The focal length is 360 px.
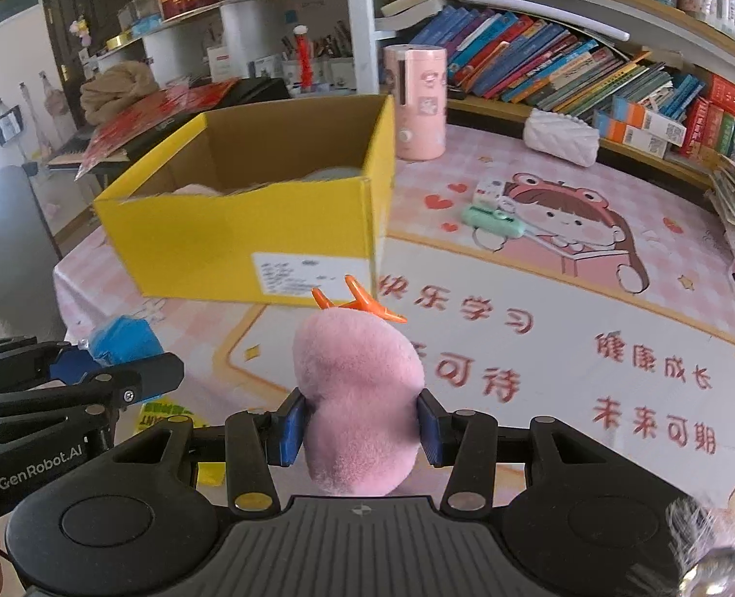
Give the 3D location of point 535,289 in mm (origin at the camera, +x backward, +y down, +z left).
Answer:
(-301, -9, -151)

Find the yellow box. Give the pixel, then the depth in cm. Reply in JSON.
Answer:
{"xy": [241, 231], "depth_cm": 24.8}

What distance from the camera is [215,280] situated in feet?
0.946

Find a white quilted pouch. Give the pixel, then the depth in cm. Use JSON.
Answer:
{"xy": [562, 136], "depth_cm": 45.7}

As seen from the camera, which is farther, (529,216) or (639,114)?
(639,114)

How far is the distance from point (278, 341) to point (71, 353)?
0.163m

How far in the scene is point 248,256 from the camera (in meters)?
0.265

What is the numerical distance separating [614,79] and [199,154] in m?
0.692

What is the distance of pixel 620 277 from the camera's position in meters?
0.307

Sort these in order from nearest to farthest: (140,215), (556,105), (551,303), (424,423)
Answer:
(424,423), (140,215), (551,303), (556,105)

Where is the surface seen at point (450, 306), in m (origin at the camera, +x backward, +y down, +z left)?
(-0.292, 0.006, -0.068)

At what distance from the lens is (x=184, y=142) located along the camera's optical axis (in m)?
0.352

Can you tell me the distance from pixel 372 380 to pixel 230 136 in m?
0.401

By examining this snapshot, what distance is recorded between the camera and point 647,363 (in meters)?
0.236

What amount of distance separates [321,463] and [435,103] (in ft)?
1.502

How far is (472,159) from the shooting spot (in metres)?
0.488

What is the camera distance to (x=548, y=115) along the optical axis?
487mm

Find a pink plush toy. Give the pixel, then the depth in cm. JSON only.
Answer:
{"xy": [357, 381], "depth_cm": 11.9}

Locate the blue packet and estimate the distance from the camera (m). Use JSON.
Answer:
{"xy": [122, 345], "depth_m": 0.140}

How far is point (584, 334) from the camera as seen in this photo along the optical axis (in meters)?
0.262

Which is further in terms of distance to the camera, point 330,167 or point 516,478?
point 330,167

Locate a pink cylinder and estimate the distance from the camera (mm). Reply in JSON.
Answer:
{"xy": [416, 102], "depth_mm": 422}
